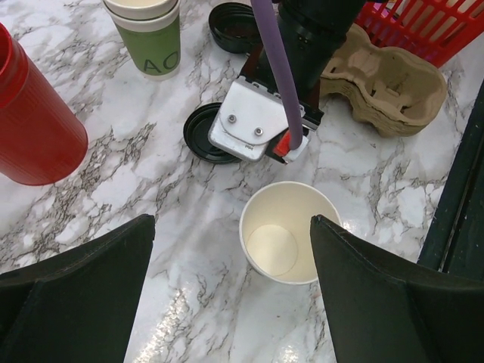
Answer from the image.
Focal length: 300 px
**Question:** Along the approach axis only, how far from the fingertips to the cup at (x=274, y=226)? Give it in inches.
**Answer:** Approx. 4.3 inches.

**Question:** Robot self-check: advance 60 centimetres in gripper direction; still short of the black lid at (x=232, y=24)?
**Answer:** No.

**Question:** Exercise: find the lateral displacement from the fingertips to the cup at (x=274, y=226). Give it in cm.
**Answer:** Maybe 4.4 centimetres to the right.

